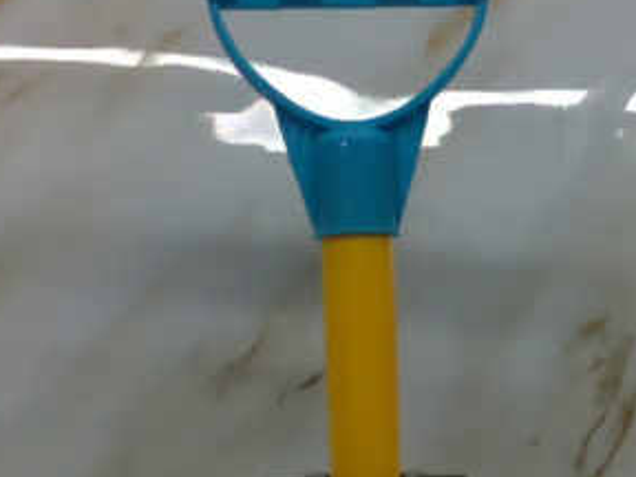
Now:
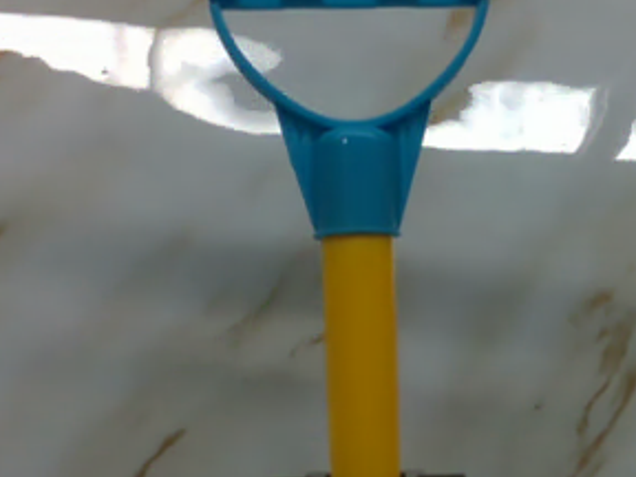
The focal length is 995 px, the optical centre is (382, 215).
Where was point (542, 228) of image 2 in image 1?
[536, 250]
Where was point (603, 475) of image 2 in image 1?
out of view
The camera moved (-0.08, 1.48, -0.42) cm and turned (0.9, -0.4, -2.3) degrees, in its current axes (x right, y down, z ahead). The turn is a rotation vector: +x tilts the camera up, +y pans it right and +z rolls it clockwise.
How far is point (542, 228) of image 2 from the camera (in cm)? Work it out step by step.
Same point in image 1: (536, 250)
Lens distortion: small
Without the rotation = (536, 250) rotated by (-0.9, 0.4, 2.3) degrees = (541, 272)
Disparity in y = 272 - 228 = 44 px
Pixels from centre = 272 - 215 = 57 px
Depth = (focal length * move down - pixels from centre * move ahead) / disparity = (995 * 1.48 - 57 * (-0.42)) / 44 = (1472.6 - (-23.94)) / 44 = 1496.54 / 44 = 34.0 cm
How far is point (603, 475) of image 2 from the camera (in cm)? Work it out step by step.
Same point in image 1: out of view, so can't triangulate
Estimated depth ≈ 31.4 cm
